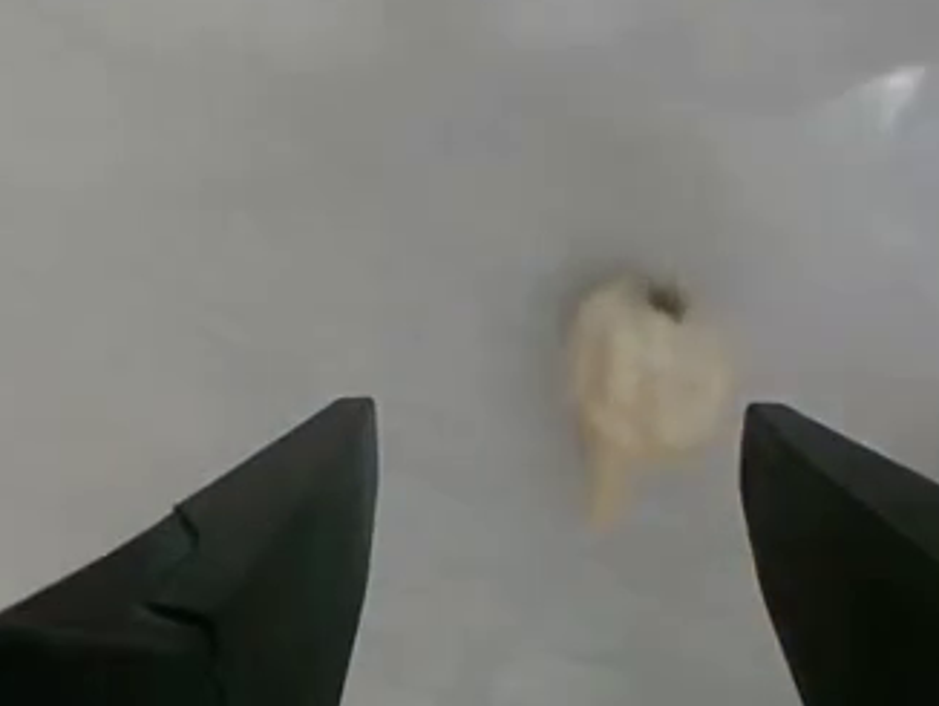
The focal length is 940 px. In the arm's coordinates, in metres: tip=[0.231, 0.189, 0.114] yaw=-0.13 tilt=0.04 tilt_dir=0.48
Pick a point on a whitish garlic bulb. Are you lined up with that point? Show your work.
Whitish garlic bulb: pixel (643, 384)
Going straight down, the gripper lands at: (509, 190)
Error right in the picture ≈ 0.026 m
Error up in the picture ≈ -0.033 m
Picture right, in the arm's axes = (cos(yaw), sin(yaw)) = (cos(-0.13), sin(-0.13)) = (0.992, -0.130)
Picture up, in the arm's axes = (-sin(yaw), cos(yaw)) = (0.130, 0.992)
Move = error right × picture right + error up × picture up = 0.026 × (0.992, -0.130) + (-0.033) × (0.130, 0.992) = (0.022, -0.036) m
Target = tip + move = (0.231, 0.189) + (0.022, -0.036) = (0.253, 0.153) m
Length of the move = √(0.022² + (-0.036)²) = 0.042 m
Lined up (within 0.02 m)? 0.042 ≥ 0.02, so no
